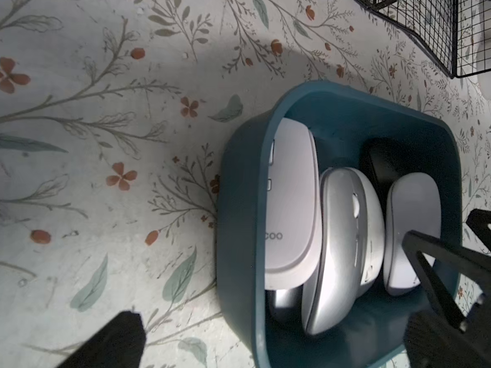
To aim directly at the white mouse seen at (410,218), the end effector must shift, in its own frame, down.
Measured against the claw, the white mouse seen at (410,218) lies right.
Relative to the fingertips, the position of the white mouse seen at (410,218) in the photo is higher.
